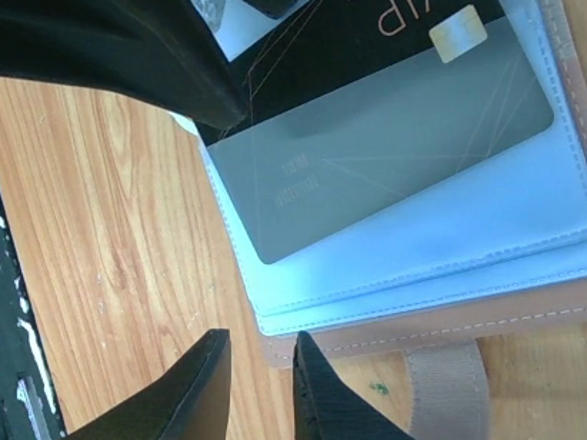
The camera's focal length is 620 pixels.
Is the spot at pixel x=184, y=87 at less than 0.052 metres from the camera? -> No.
For this image, determine the depth of the spot at pixel x=416, y=72. Use metres. -> 0.146 metres.
Q: distance between the spot at pixel x=507, y=125 and the spot at pixel x=453, y=395 (metres)? -> 0.073 metres.
If you measured straight from the spot at pixel x=416, y=72 to the spot at pixel x=97, y=79 with a ruler, what would you get (metres)? -> 0.071 metres.
What is the depth value of the spot at pixel x=397, y=229 (metres)? -> 0.159 metres.
Is the spot at pixel x=360, y=157 out past 0.4 metres from the camera? -> No.
how far the spot at pixel x=397, y=229 from the spot at pixel x=360, y=157
Use metres. -> 0.021 metres.
How far does the camera sit from the spot at pixel x=507, y=125 (metres)? -> 0.140 metres.
